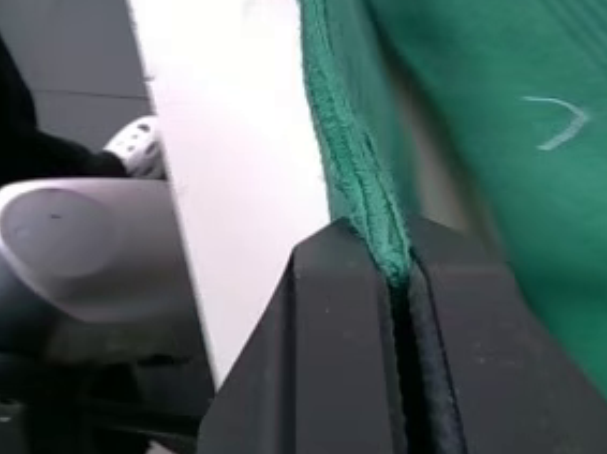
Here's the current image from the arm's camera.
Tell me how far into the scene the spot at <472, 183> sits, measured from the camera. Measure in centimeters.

18.3cm

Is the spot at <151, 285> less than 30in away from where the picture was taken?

Yes

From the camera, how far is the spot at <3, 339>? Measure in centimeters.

37.6cm

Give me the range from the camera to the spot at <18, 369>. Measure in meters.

0.353m

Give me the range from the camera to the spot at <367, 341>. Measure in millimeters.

69mm

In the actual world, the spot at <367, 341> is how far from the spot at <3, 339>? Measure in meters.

0.339m

